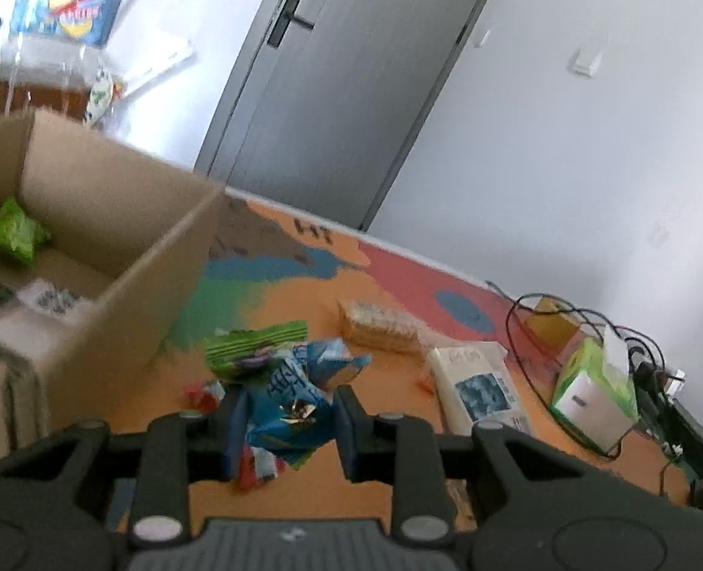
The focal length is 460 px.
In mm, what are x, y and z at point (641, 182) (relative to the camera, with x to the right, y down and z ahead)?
(737, -253, 953)

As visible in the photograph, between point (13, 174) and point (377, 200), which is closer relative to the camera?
point (13, 174)

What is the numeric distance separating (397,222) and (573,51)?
107.9cm

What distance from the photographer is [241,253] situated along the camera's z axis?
1.411ft

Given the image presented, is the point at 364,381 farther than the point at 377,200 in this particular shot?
No

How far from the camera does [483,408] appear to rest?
0.753 feet

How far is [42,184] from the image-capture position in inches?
10.26

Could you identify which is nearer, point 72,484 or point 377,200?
point 72,484

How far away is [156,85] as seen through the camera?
1636mm

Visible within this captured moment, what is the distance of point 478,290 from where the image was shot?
0.69 m

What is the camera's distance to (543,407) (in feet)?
1.53

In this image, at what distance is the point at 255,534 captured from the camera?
5.7cm

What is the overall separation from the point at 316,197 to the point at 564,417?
5.924ft

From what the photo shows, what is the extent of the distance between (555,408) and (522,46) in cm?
151.7

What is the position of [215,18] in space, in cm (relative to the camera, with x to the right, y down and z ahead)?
(-52.0, -109.0, 155.6)

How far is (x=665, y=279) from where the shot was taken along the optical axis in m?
0.85

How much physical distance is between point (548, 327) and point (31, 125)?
2.235 feet

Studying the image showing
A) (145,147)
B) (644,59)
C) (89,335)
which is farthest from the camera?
(145,147)

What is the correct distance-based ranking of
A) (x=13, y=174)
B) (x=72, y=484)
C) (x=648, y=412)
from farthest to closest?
(x=648, y=412) → (x=13, y=174) → (x=72, y=484)

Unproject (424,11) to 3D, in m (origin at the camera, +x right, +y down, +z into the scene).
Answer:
(0.363, -1.212, 1.747)

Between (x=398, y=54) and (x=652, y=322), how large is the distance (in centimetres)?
154.0

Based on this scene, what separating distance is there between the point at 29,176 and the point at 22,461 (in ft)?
0.91

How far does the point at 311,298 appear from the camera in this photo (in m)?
0.42
